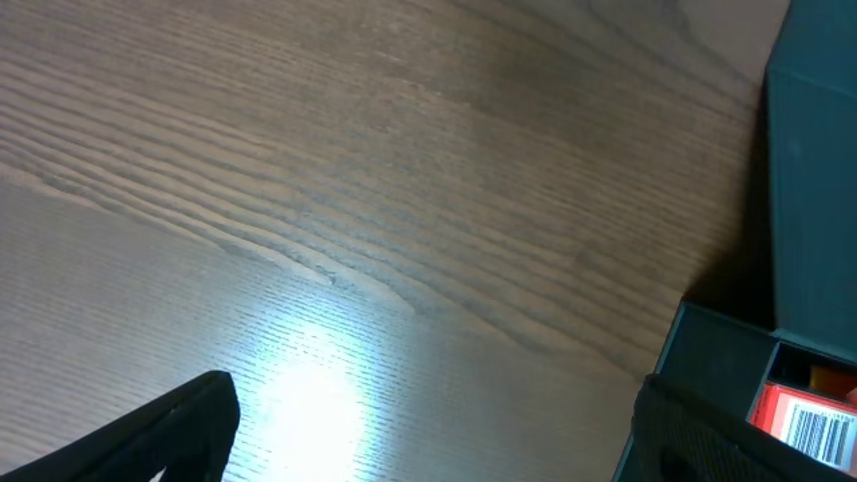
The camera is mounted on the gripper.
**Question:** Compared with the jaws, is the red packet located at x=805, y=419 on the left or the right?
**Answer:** right

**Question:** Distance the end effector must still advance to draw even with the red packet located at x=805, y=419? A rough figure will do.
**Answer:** approximately 0.09 metres

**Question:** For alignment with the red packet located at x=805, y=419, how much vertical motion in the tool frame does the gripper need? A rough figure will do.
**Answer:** down: 0.11 metres

